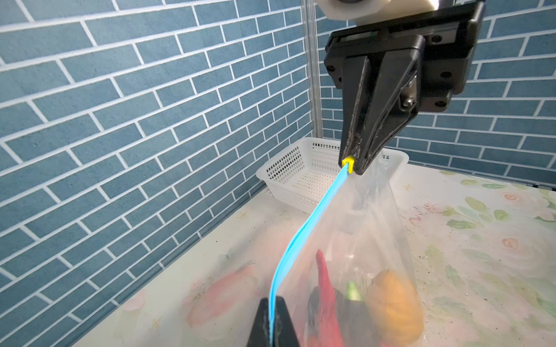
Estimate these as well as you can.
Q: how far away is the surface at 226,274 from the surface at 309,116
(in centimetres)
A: 67.4 centimetres
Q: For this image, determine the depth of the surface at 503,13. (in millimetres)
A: 491 millimetres
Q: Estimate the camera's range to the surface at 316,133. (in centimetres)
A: 93.8 centimetres
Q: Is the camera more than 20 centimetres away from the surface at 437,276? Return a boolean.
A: true
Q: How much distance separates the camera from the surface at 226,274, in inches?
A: 18.4 inches
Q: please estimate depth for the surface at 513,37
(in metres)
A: 0.494 metres
